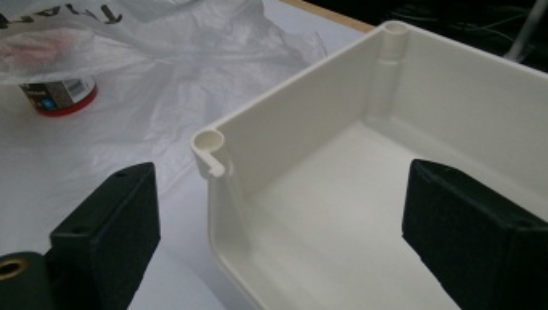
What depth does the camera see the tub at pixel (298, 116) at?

About 24.7 cm from the camera.

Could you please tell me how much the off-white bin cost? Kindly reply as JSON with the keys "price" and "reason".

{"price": null, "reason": "The photo can't show what the bin cost."}

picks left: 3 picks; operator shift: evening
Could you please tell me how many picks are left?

3 picks

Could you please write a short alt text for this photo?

Dark gripper fingers are held over an off-white plastic bin, with a translucent plastic bag beside it.

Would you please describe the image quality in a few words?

Slightly soft and grainy

